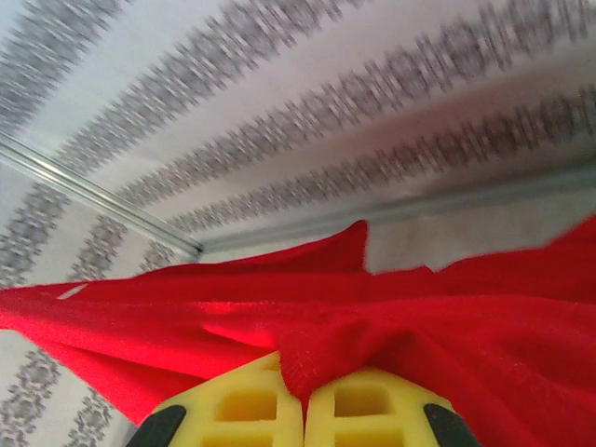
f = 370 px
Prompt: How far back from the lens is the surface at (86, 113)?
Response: Approximately 579 mm.

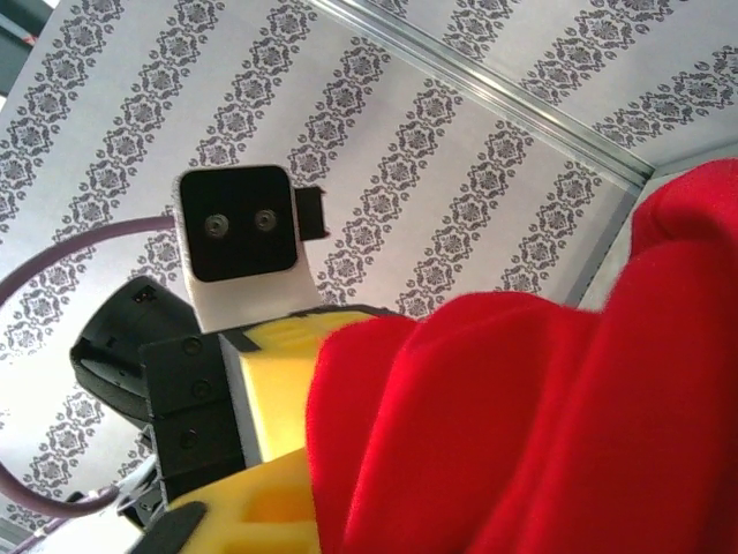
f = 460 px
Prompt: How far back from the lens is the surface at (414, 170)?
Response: Approximately 741 mm.

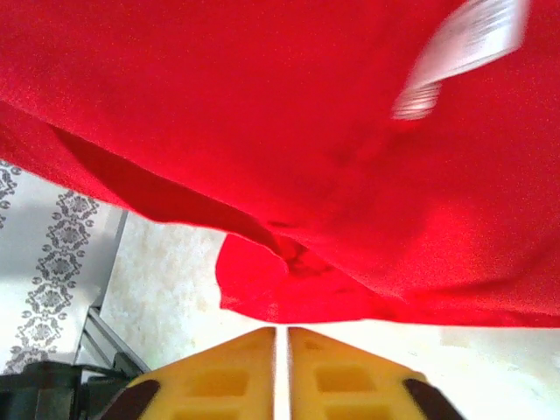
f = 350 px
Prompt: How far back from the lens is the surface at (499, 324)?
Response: Approximately 165 mm.

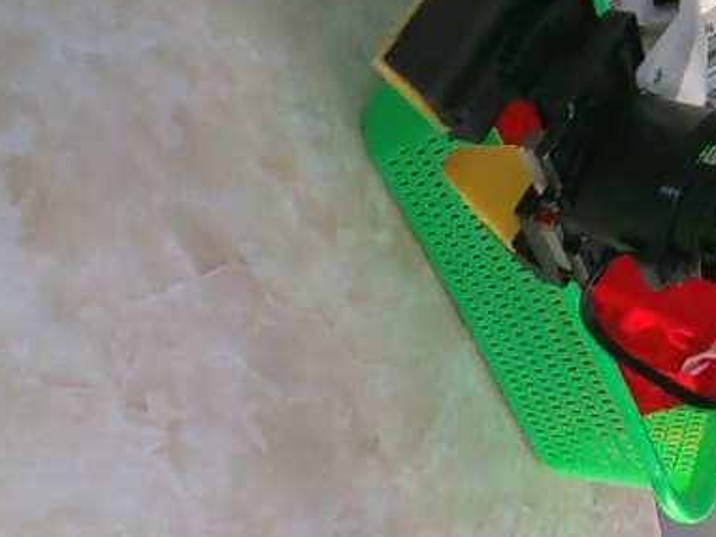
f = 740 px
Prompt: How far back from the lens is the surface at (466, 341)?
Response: Approximately 514 mm.

